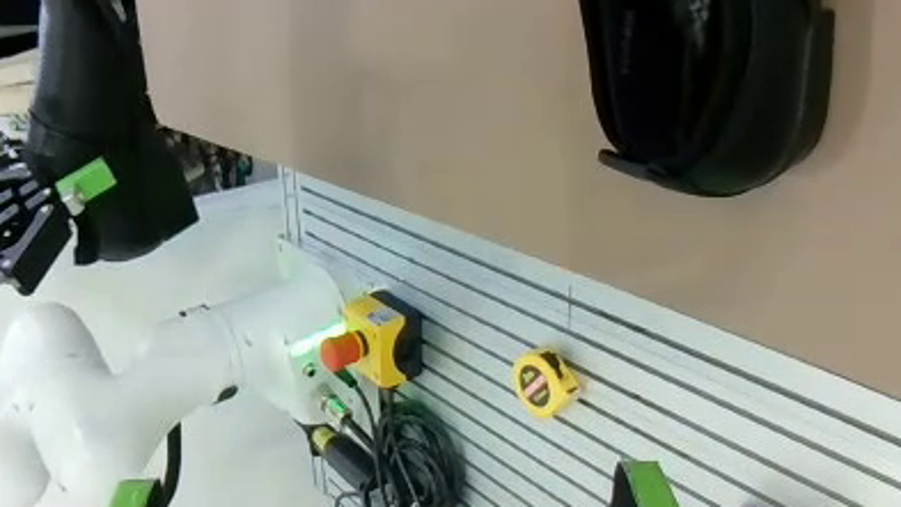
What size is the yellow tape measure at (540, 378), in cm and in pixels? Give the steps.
Real size ≈ 5.7 cm
Edge pixels: (521, 356), (563, 405)
Apparent size = √((563 − 521)² + (405 − 356)²) = 65 px
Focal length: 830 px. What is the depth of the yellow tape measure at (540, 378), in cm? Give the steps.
Depth = focal length × real size ÷ apparent size = 830 × 5.7 ÷ 65 = 72.8 cm
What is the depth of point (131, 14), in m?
1.840
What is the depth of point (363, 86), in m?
0.612
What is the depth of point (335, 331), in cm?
97.8
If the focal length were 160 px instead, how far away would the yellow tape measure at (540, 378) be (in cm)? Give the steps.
Depth = focal length × real size ÷ apparent size = 160 × 5.7 ÷ 65 = 14.0 cm
